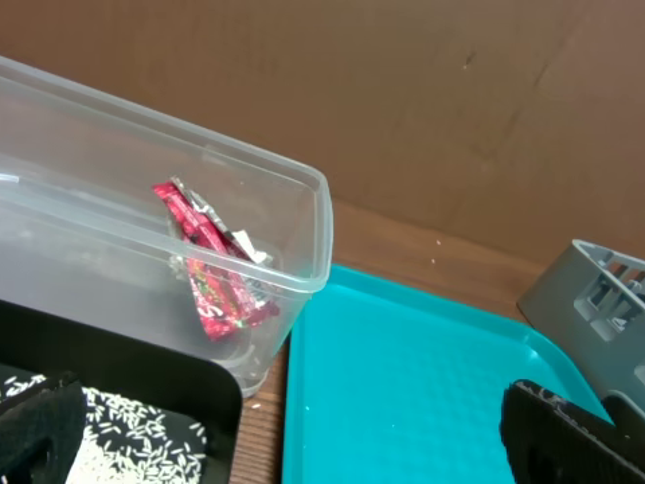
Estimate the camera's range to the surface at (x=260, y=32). roughly 51.9 cm
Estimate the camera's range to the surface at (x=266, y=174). roughly 38.7 cm
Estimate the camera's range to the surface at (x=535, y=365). roughly 45.8 cm
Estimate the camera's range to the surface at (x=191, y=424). roughly 25.6 cm
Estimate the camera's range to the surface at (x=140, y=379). roughly 24.8 cm
